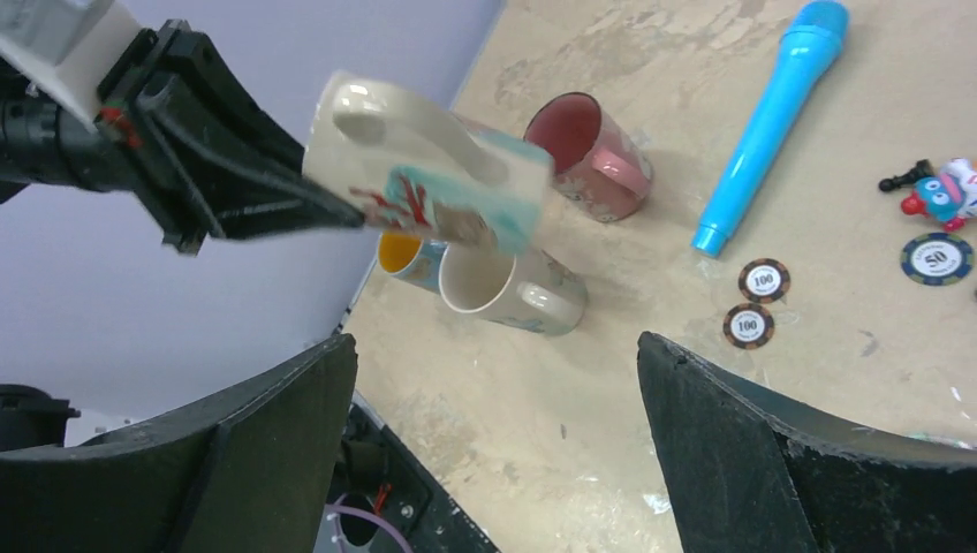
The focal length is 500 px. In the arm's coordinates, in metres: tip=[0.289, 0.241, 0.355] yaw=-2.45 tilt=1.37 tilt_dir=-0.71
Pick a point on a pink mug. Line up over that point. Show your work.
Pink mug: pixel (605, 173)
Where the gripper would land: (772, 479)
Gap right in the picture ≈ -0.049 m
Gap up in the picture ≈ 0.245 m
Picture right, in the arm's axes = (cos(yaw), sin(yaw)) = (cos(-2.45), sin(-2.45)) = (-0.770, -0.638)
Picture up, in the arm's axes = (-sin(yaw), cos(yaw)) = (0.638, -0.770)
Move = gap right × picture right + gap up × picture up = -0.049 × (-0.770, -0.638) + 0.245 × (0.638, -0.770) = (0.194, -0.157) m
New position = tip + move = (0.289, 0.241) + (0.194, -0.157) = (0.483, 0.084) m
Distance to move = √(0.194² + (-0.157)²) = 0.250 m
Lined up before the move (within 0.02 m)? 0.250 ≥ 0.02, so no
